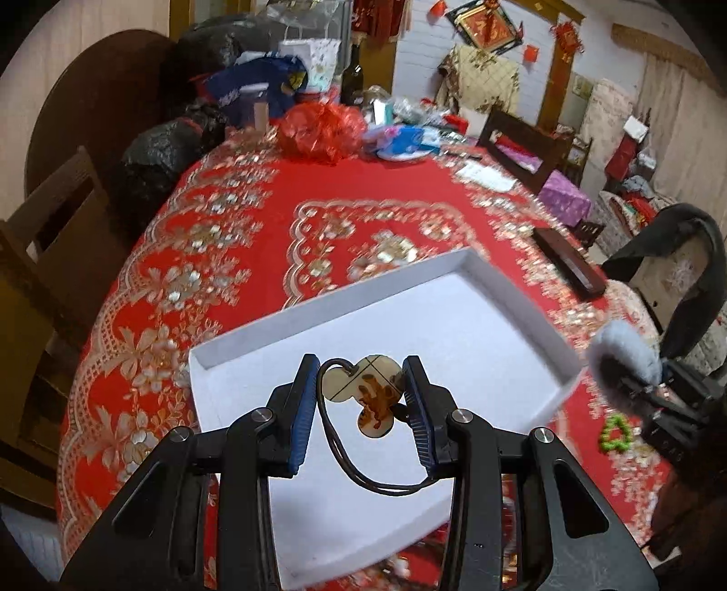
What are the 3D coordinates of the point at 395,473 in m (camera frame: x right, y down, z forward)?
(0.028, 0.136, 0.186)

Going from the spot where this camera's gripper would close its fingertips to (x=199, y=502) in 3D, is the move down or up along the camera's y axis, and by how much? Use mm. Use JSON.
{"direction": "down", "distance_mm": 21}

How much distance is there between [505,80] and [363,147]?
8.792ft

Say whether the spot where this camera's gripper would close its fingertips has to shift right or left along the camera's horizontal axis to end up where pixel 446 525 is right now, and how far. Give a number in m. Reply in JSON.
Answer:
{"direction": "right", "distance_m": 0.068}

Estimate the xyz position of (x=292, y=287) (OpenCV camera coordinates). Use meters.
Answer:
(-0.076, -0.011, 0.313)

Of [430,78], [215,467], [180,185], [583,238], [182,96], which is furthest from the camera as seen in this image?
[430,78]

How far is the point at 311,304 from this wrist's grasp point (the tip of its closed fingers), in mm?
139

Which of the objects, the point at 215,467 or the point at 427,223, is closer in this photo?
the point at 215,467

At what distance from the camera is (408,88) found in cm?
212.4

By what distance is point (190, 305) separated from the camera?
28.4 centimetres

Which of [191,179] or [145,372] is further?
[191,179]

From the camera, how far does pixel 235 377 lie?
0.232 m

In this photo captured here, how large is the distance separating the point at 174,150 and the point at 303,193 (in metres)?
0.508

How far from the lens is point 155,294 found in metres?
0.288

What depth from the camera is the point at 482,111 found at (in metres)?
2.211

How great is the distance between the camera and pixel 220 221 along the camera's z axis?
39.8 cm

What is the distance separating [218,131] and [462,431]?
3.756ft

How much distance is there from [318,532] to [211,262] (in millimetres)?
330

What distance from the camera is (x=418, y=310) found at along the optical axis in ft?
0.982

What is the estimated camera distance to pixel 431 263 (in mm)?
317

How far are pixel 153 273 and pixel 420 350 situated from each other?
0.360 metres

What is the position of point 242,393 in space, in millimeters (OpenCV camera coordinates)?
(-103, 84, 223)

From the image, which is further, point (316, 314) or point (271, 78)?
point (271, 78)

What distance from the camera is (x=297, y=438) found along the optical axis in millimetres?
74

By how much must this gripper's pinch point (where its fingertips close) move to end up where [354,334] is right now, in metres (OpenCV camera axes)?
(-0.005, 0.001, 0.144)

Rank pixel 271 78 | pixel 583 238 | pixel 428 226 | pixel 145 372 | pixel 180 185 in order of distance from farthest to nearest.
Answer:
pixel 583 238
pixel 271 78
pixel 180 185
pixel 428 226
pixel 145 372

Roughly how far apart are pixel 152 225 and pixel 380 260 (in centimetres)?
40.8
